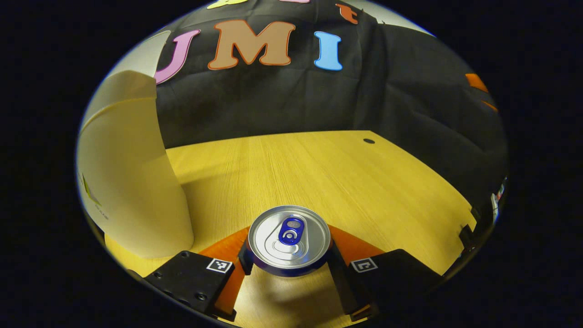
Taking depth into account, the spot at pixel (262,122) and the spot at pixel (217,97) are 0.238 m apart.
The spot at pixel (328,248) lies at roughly 0.095 m from the camera.
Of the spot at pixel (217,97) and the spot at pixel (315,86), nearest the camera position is the spot at pixel (217,97).
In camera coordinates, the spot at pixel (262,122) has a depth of 0.605 m.
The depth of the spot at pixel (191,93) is 0.394 m.
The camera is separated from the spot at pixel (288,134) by 0.551 m.
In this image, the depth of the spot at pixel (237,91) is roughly 0.477 m.
